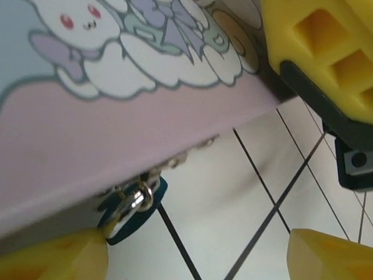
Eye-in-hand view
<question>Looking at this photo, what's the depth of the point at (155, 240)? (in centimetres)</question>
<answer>About 13.7 centimetres.</answer>
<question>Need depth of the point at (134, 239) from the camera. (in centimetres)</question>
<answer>About 13.0 centimetres.</answer>
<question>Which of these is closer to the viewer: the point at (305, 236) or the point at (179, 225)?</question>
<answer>The point at (305, 236).</answer>
